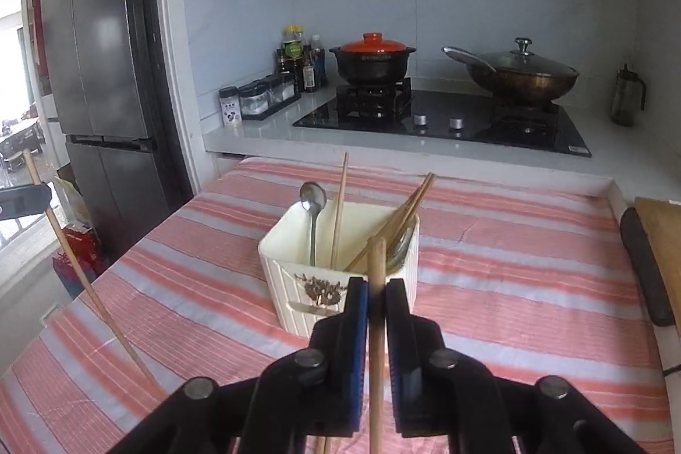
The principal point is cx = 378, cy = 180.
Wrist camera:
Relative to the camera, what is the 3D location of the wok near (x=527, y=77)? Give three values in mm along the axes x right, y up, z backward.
[363, 271, -764]
